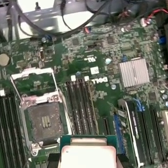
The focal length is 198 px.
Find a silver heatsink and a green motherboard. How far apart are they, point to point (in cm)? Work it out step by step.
Silver heatsink: pixel (133, 72), depth: about 32.6 cm
Green motherboard: pixel (108, 57), depth: about 33.1 cm
Gap across the image: about 4.9 cm
Depth gap = 33.1 - 32.6 = 0.5 cm
Distance = sqrt(gap across the image^2 + depth gap^2) = sqrt(4.9^2 + 0.5^2) = 4.9 cm
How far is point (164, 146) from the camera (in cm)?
32.6
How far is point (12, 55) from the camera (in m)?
0.331
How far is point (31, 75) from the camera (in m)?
0.329
